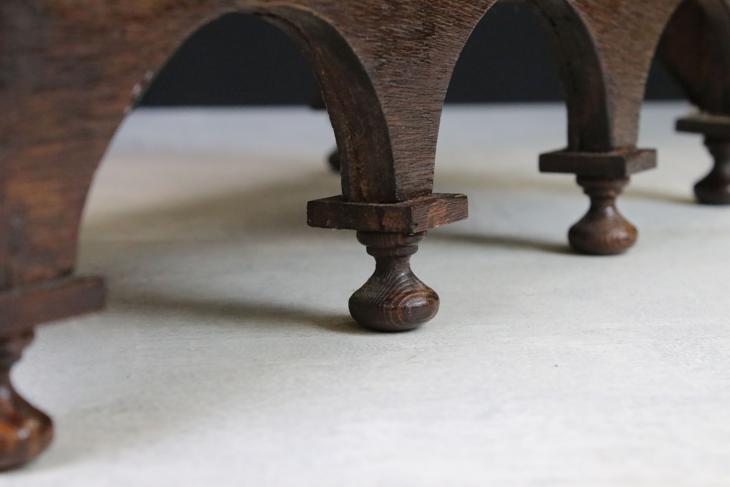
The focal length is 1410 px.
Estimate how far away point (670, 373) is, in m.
0.341
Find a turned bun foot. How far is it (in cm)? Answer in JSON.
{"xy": [393, 285], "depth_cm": 37.4}
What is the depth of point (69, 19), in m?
0.291
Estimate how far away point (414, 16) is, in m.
0.364
